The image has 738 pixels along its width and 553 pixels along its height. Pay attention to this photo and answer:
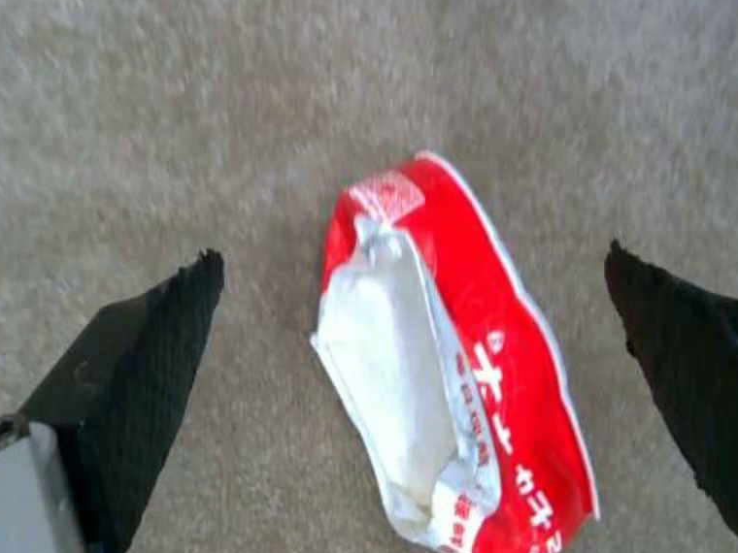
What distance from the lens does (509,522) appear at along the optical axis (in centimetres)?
18.6

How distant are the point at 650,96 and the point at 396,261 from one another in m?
0.240

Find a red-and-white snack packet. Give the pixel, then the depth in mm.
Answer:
(457, 375), 185 mm

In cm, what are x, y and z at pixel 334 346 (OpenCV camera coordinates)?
(-1.4, 2.2, 20.1)

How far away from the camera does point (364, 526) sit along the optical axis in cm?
21.2

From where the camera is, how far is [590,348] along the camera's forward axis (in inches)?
10.23

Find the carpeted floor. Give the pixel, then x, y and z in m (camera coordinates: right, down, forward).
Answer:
(203,67), at (-0.083, -0.079, 0.239)

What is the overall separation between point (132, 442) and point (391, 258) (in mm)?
112

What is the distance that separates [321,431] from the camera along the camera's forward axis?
0.711ft

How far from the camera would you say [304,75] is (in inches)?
9.92

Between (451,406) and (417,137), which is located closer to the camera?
(451,406)

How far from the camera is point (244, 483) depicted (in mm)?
205

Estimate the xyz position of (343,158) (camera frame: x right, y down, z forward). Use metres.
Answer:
(-0.013, -0.047, 0.247)

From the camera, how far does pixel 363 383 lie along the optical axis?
0.637 feet

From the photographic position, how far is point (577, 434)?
22.3 cm

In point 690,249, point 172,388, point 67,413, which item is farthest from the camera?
point 690,249

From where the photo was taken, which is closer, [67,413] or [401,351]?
[67,413]

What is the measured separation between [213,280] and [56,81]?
0.160 meters

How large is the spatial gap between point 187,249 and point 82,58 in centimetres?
8.6
